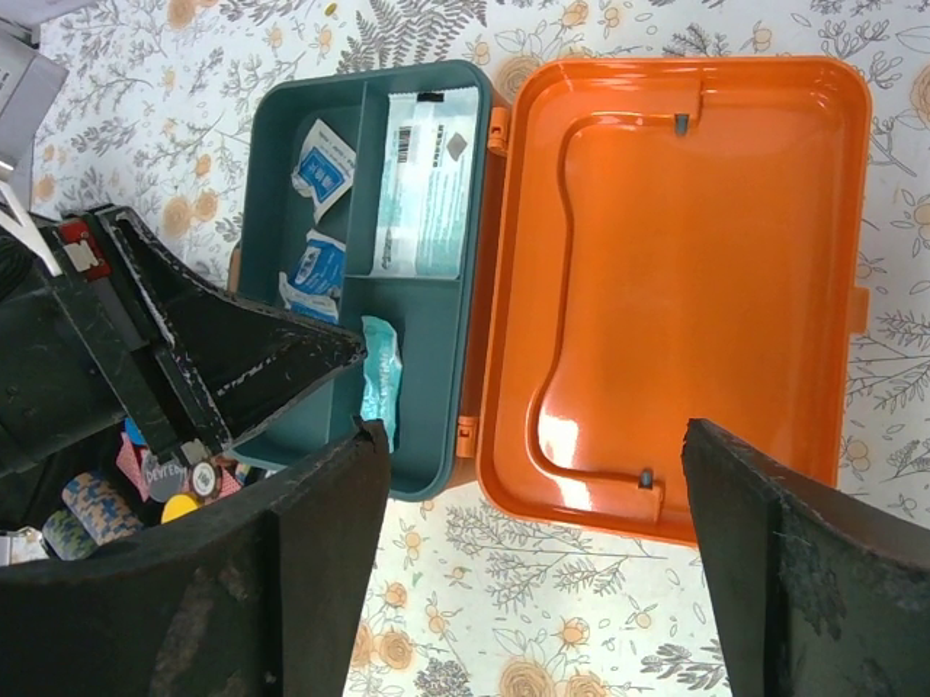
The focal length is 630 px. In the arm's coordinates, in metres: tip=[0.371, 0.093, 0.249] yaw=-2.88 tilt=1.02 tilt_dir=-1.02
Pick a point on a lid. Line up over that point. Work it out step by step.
Lid: pixel (680, 304)
Where the gripper would land: (717, 415)
Error right in the picture ≈ -0.001 m
Error up in the picture ≈ 0.054 m
Picture right, in the arm's axes = (cos(yaw), sin(yaw)) = (cos(-2.88), sin(-2.88)) = (-0.966, -0.259)
Picture up, in the arm's axes = (-sin(yaw), cos(yaw)) = (0.259, -0.966)
Move = error right × picture right + error up × picture up = -0.001 × (-0.966, -0.259) + 0.054 × (0.259, -0.966) = (0.015, -0.052) m
New position = tip + move = (0.371, 0.093) + (0.015, -0.052) = (0.386, 0.041) m
Length of the move = √(0.015² + (-0.052)²) = 0.054 m
Already lined up (within 0.02 m)? 0.054 ≥ 0.02, so no
